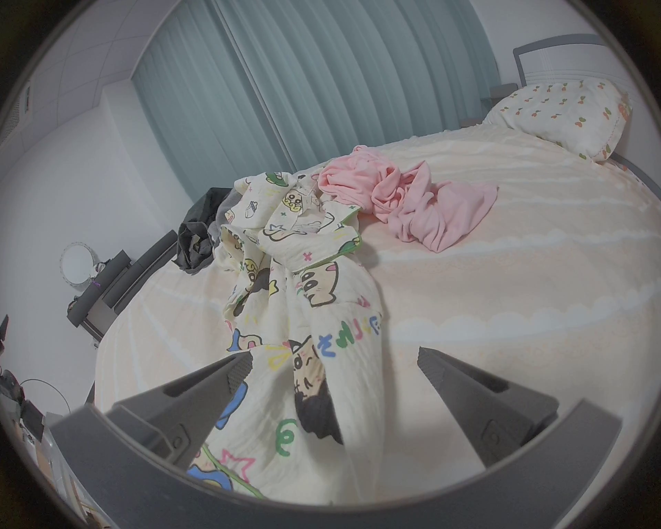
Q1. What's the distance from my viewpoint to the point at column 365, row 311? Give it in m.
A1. Approx. 0.100 m

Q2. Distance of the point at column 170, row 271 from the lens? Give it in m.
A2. Approx. 0.524 m

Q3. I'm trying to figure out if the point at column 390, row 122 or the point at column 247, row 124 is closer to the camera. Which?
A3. The point at column 390, row 122

